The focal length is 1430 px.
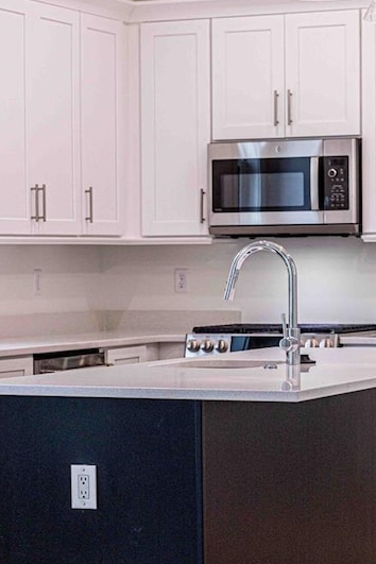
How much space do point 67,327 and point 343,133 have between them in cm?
166

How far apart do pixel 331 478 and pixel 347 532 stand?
217 mm

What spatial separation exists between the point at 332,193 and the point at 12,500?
2.87m

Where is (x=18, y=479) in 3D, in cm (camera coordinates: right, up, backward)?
(-45, -53, -381)

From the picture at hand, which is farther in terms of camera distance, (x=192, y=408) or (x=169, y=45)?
(x=169, y=45)

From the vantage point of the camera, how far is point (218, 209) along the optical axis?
256 inches

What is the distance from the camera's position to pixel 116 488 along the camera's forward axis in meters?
3.69

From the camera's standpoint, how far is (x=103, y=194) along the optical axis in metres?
6.50

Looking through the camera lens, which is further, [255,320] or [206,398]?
[255,320]

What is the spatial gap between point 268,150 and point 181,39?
0.69 m

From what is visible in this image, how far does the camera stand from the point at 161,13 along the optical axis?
6.63 m

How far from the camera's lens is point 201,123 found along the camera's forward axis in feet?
21.6

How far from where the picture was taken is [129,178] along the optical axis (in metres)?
6.70

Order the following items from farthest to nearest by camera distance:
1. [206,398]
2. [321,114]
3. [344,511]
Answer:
1. [321,114]
2. [344,511]
3. [206,398]

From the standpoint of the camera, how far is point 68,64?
6.23 m

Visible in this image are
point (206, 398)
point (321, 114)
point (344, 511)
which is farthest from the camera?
point (321, 114)

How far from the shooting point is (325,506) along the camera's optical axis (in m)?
4.25

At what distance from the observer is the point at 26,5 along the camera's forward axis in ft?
19.4

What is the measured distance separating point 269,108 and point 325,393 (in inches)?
122

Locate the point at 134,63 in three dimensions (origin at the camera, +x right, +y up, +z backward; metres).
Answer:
(-0.25, 1.02, -6.70)

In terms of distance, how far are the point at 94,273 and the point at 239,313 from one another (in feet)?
2.62

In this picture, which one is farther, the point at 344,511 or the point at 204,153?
the point at 204,153

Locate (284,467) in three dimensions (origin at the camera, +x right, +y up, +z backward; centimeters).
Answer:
(27, -52, -400)
